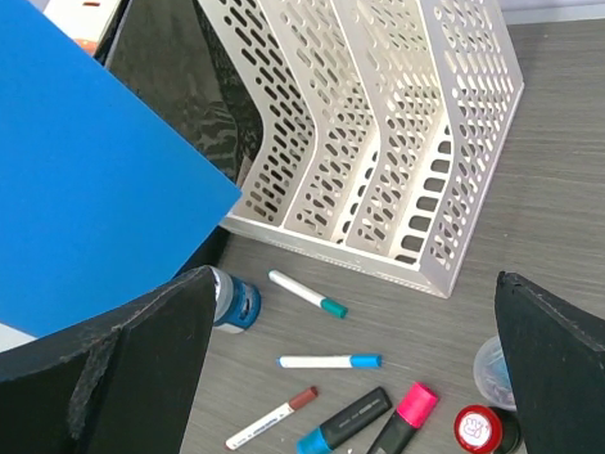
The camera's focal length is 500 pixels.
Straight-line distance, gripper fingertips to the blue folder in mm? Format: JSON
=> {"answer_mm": 310}
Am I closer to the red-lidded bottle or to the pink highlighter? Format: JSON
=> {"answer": "red-lidded bottle"}
